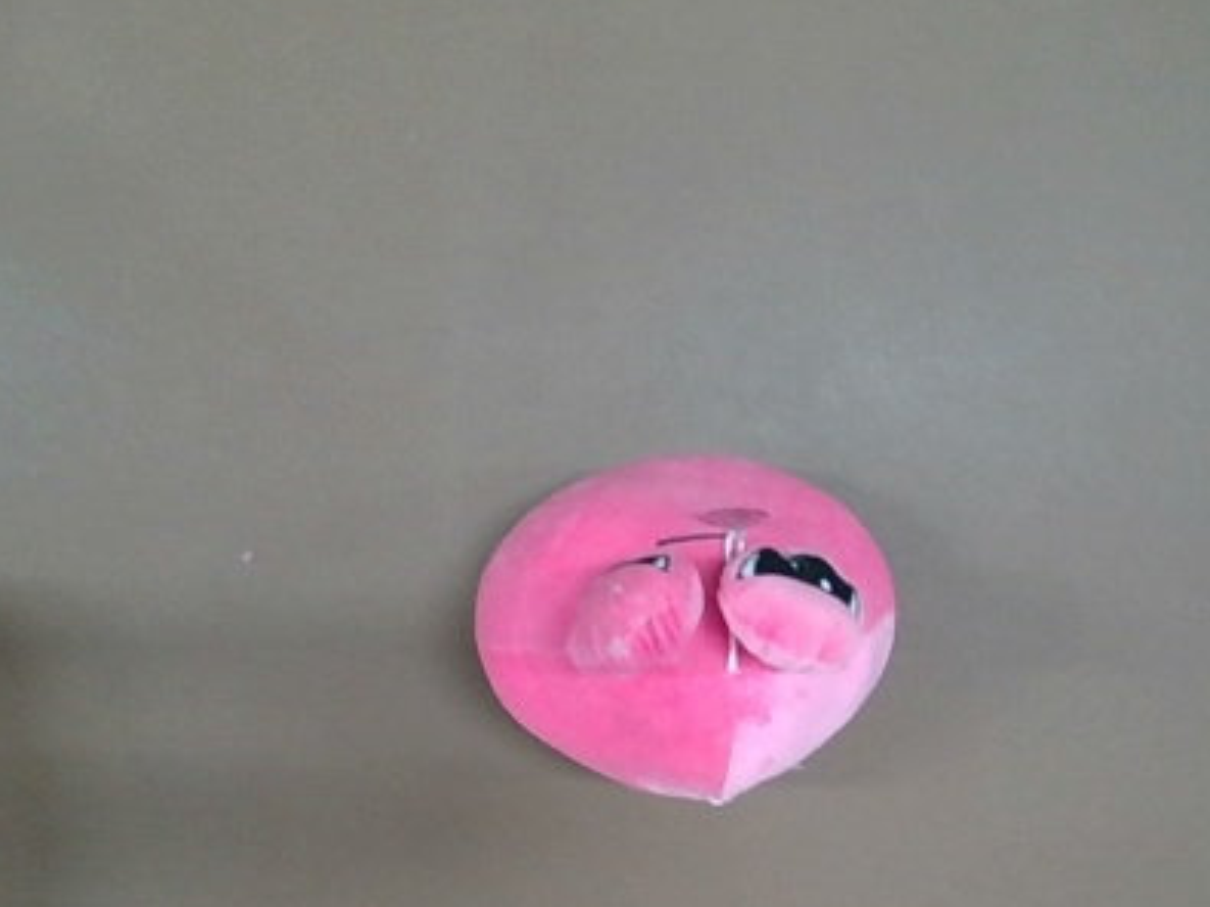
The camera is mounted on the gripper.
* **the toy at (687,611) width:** 16.9 cm
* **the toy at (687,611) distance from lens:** 44.2 cm
